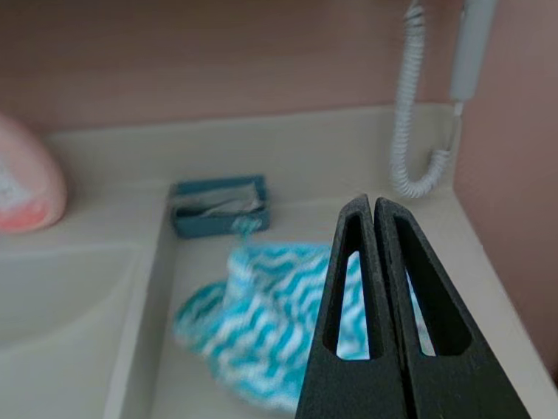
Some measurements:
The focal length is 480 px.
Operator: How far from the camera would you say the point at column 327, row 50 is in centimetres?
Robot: 50.5
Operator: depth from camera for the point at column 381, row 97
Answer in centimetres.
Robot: 53.7
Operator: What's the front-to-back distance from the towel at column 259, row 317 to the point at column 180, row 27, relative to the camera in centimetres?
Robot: 10.6
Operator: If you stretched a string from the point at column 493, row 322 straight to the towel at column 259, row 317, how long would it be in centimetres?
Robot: 24.3
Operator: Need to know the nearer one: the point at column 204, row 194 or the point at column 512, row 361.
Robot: point at column 512, row 361
